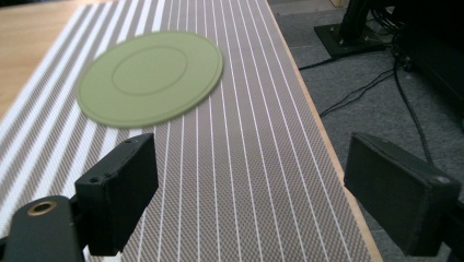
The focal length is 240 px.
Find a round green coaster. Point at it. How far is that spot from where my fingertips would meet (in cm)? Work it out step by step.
Where the fingertips would meet: pixel (250, 144), depth ~ 11.2 cm
Round green coaster: pixel (153, 75), depth ~ 25.6 cm
Forward = object depth - fingertip depth = 25.6 - 11.2 = 14.4 cm
Right of the fingertips ~ -9.2 cm
Down from the fingertips ~ -6.6 cm
Straight-line distance = sqrt(forward**2 + right**2 + down**2) = sqrt(14.4**2 + (-9.2)**2 + (-6.6)**2) = 18.3 cm
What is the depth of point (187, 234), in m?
0.157
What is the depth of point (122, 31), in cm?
33.1
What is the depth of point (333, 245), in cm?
14.5
